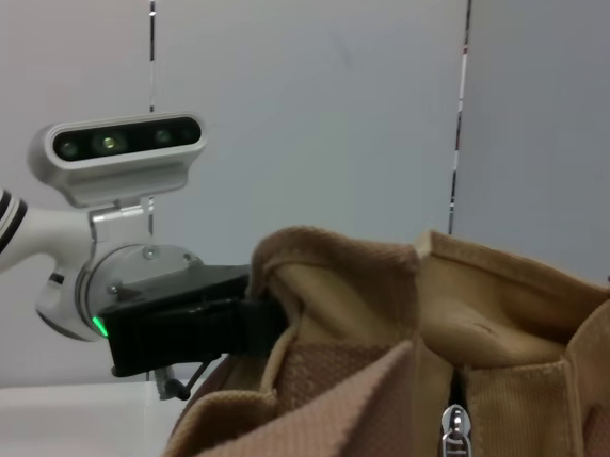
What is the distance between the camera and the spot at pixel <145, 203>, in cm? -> From where the picture was taken, the spot at pixel <145, 203> is about 38.0 centimetres away.
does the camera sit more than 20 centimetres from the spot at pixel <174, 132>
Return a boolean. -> True
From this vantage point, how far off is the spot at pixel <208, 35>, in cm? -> The spot at pixel <208, 35> appears at a camera distance of 77.0 centimetres.
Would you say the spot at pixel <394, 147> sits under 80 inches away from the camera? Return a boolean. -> True
